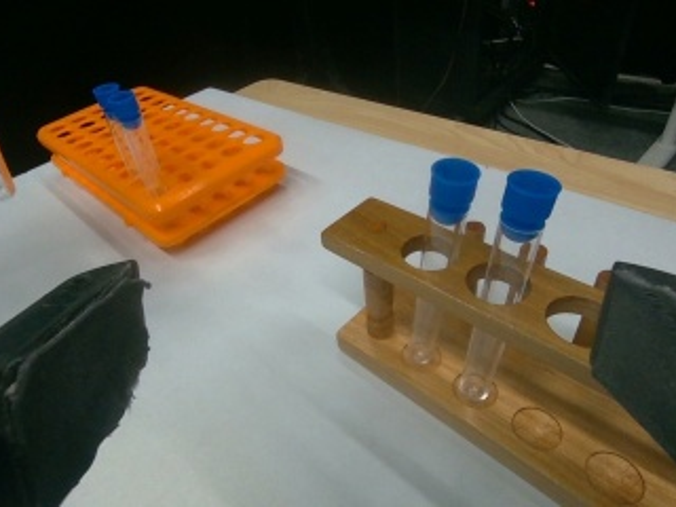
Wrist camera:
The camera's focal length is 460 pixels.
Does the bright blue plastic cap located at column 457, row 174 have a width larger than 3.2 cm? Write 1 for yes and 0 for no. -> 0
